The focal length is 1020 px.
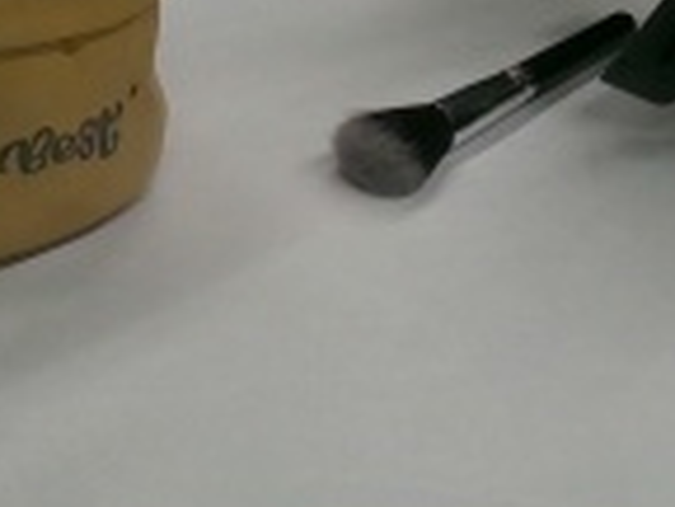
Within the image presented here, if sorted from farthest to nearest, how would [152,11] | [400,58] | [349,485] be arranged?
[400,58], [152,11], [349,485]

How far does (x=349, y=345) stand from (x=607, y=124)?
0.14 metres

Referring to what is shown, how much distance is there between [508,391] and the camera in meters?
0.24

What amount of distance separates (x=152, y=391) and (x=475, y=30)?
0.21 meters

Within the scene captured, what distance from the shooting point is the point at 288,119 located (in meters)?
0.31

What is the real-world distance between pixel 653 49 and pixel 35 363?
199 millimetres

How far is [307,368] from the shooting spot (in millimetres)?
234

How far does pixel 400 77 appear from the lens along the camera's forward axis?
0.34 meters

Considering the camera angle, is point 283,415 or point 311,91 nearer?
point 283,415

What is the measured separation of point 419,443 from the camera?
0.22 meters

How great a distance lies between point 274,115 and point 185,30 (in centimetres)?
5.8

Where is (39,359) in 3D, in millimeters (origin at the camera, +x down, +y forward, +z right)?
(23, 224, -66)

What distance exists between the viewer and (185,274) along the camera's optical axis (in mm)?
251

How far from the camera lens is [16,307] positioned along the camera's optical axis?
234 mm

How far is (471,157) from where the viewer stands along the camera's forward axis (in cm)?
31.0

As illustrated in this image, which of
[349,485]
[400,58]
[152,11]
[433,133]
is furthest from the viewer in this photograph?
[400,58]

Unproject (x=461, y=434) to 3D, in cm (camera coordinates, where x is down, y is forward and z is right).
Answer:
(3.9, 22.7, 2.7)

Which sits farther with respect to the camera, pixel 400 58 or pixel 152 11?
pixel 400 58

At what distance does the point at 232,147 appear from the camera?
0.30 metres

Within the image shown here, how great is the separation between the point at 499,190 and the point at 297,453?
0.382 ft

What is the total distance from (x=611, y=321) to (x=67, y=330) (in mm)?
134

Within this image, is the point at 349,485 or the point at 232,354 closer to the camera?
the point at 349,485

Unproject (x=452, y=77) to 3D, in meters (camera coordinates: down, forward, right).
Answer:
(-0.060, 0.344, 0.039)
